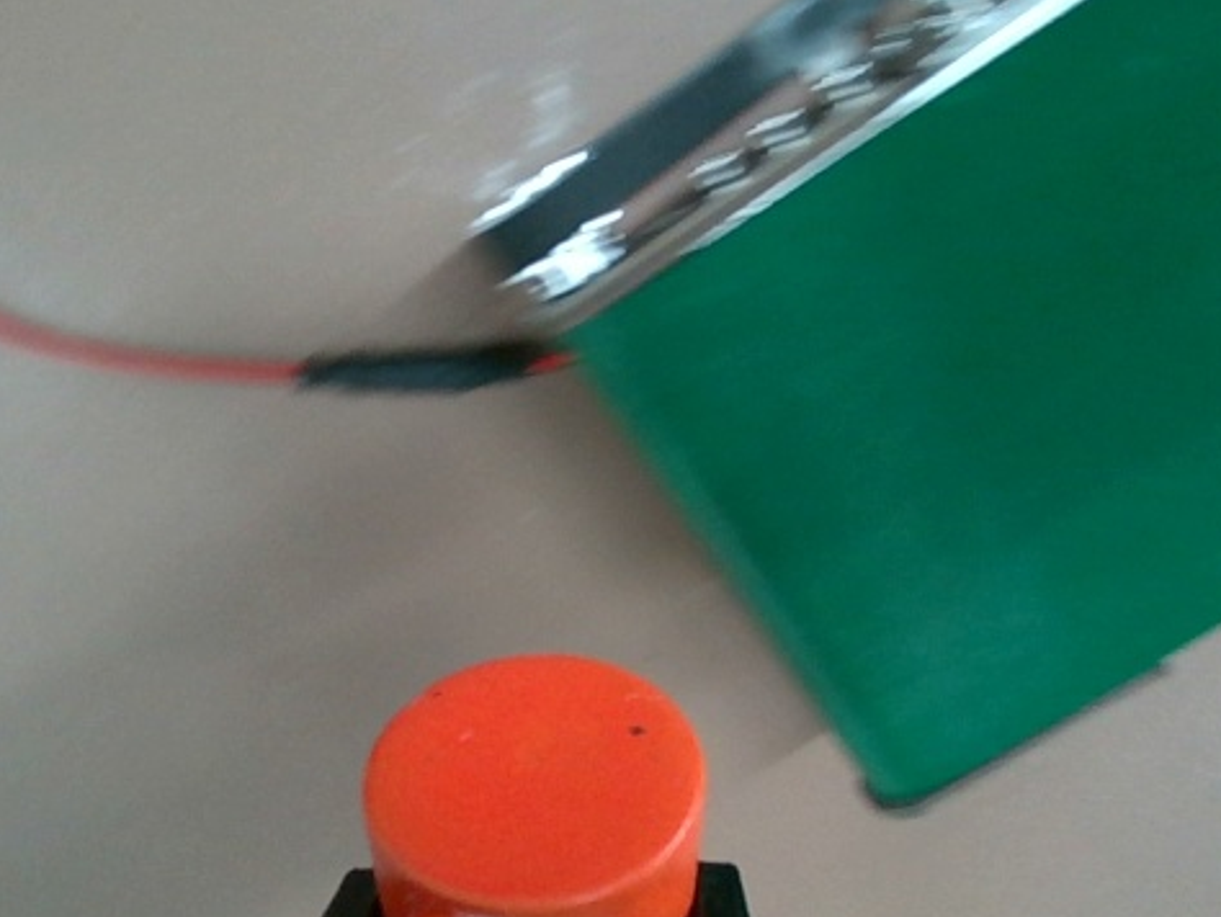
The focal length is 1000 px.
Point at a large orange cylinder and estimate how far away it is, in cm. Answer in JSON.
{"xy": [537, 866], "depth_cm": 12.1}
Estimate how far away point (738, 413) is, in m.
0.21
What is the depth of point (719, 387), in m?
0.20
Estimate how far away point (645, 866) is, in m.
0.12
